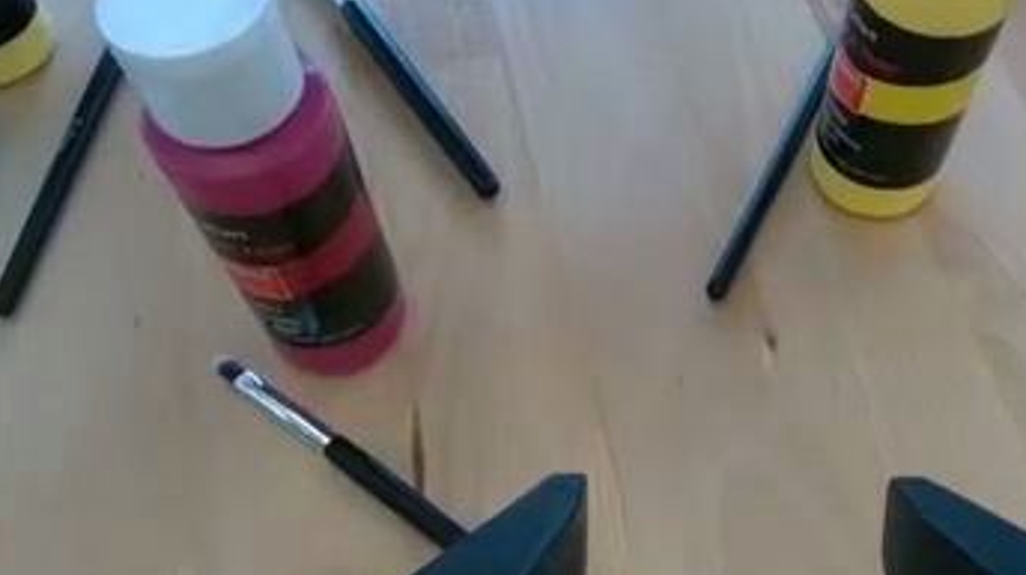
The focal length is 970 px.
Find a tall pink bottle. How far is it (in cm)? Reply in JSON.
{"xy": [249, 141], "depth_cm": 16.5}
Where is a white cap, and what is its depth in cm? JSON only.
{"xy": [195, 31], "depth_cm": 14.9}
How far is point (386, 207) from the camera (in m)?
0.26
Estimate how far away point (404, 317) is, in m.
0.23
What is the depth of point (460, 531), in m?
0.21
